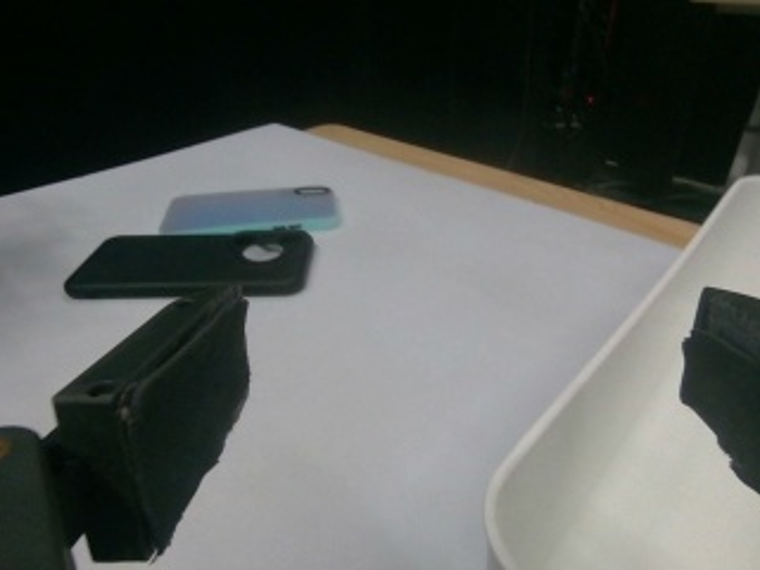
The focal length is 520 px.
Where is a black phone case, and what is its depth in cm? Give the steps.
Pixel: (141, 267)
Endpoints: (79, 266), (309, 262)
Span in pixels = √((309 - 79)² + (266 - 262)²) = 230 px
Real span ≈ 16.6 cm
Depth = focal length × real span / span in pixels = 520 × 16.6 / 230 = 37.5 cm
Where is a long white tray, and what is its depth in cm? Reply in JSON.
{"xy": [618, 492], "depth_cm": 22.2}
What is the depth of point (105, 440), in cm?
6.2
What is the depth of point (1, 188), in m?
0.908
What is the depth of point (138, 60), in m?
1.051
